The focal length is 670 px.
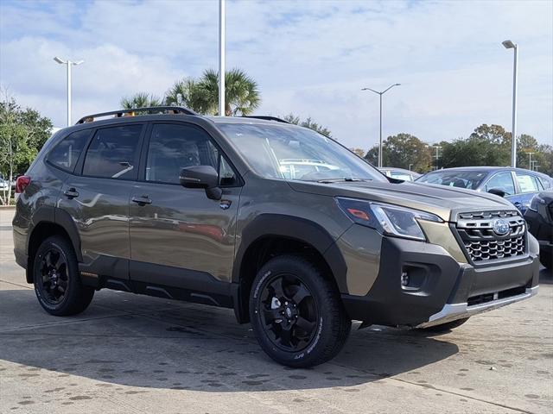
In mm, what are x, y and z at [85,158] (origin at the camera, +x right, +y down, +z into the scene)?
(-1843, -472, 6434)

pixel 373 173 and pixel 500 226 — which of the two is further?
pixel 373 173

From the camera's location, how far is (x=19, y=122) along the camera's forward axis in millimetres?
36406

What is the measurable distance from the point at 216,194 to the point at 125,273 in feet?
4.27

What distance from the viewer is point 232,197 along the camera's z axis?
198 inches

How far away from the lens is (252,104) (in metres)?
26.5

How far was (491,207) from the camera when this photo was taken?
15.6 feet

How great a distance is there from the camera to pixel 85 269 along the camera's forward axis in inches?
243

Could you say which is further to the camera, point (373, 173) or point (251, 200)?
point (373, 173)

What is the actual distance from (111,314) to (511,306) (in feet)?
13.9

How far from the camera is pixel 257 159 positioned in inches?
205

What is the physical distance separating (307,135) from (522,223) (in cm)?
200

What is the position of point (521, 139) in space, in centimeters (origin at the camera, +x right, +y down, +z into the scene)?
(2870, -795, 7794)

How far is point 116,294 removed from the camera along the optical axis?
26.4 feet

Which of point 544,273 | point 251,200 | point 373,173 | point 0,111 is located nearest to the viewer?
point 251,200

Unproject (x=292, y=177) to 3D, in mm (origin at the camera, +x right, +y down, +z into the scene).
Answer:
(124, -231, 5145)

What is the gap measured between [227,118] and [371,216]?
192cm

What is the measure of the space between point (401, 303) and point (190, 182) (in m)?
1.80

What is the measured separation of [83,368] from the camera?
4.82m

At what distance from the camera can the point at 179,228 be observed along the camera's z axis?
529 cm

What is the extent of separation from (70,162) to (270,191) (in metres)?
2.69

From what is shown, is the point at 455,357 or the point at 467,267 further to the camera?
the point at 455,357

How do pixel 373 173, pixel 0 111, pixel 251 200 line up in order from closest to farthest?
pixel 251 200 < pixel 373 173 < pixel 0 111
